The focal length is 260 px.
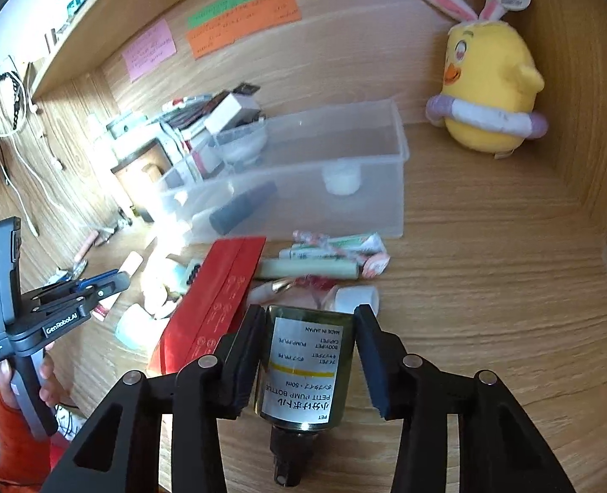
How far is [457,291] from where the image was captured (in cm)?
15.0

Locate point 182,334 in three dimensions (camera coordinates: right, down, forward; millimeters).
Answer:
(-80, 58, 152)

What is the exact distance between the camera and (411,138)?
12.99 inches

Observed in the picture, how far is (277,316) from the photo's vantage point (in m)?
0.10

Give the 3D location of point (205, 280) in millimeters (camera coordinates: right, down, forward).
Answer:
(-74, 26, 186)

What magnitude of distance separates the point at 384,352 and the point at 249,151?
0.33 meters

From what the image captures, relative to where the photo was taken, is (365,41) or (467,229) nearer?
(467,229)

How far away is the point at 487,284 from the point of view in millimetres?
145

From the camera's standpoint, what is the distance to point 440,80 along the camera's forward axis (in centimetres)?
30.2

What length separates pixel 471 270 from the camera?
0.16m

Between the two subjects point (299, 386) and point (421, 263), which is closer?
point (299, 386)

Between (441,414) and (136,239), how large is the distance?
0.43 m

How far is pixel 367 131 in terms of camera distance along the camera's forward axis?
0.28m

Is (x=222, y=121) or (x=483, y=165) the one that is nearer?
(x=483, y=165)

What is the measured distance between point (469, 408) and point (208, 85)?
0.54 metres

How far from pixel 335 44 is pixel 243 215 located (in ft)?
1.02

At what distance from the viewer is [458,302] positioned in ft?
0.48
